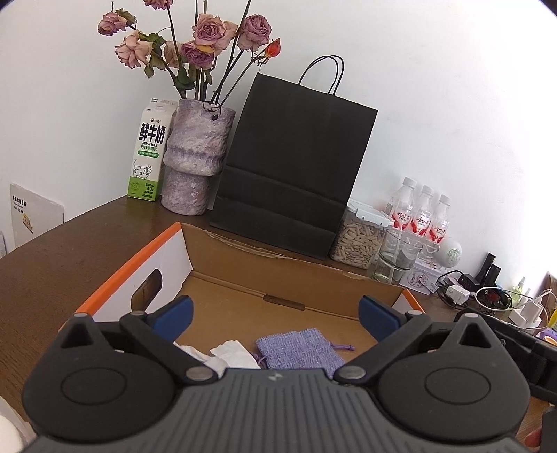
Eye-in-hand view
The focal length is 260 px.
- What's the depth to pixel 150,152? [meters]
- Approximately 0.508m.
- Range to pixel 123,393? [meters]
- The depth is 0.044m.
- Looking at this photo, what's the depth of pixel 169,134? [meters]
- The depth is 0.509m.
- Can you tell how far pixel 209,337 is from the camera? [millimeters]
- 251mm or so.
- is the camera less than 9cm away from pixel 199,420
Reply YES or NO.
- YES.
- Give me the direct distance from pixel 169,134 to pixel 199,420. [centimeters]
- Around 57.6cm.
